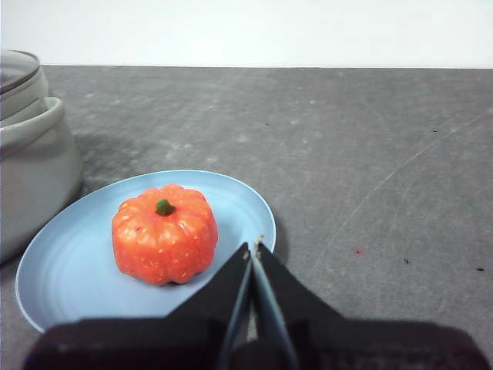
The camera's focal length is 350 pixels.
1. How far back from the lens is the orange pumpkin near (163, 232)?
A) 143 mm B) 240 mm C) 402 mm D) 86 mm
B
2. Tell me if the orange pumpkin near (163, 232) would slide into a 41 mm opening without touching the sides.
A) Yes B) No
B
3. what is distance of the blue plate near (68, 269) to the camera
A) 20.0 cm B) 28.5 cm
B
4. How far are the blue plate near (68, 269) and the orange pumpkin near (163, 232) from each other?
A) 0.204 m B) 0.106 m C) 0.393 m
B
